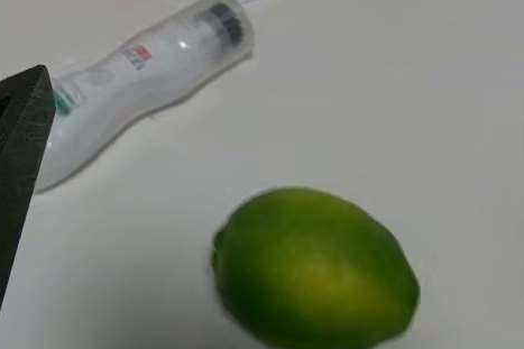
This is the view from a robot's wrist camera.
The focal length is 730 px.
Input: In the real world, how wide is the green lime located at [316, 282], in centimeters? Answer in JSON.
Output: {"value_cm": 7.9}
Input: How far from the camera would you say the green lime located at [316, 282] is, in centimeters? Answer in JSON.
Output: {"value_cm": 27.6}
